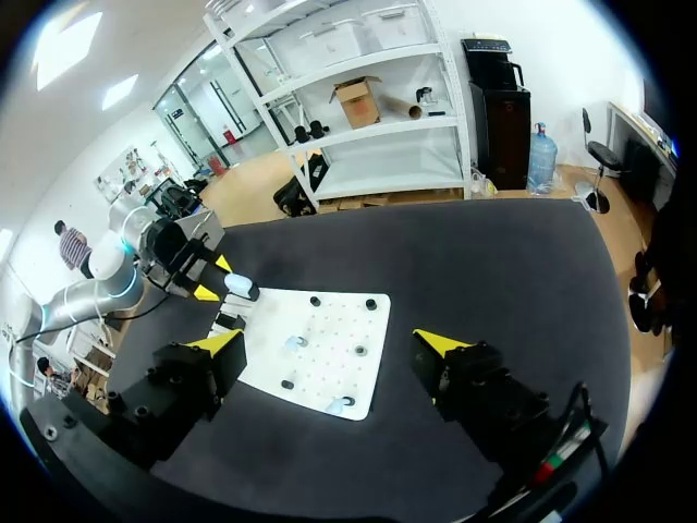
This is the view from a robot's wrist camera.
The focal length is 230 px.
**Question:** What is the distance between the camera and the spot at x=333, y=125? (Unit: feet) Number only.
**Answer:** 4.7

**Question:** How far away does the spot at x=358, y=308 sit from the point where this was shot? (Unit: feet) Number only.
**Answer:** 1.0

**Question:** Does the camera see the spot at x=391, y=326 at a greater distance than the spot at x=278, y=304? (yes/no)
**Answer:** No

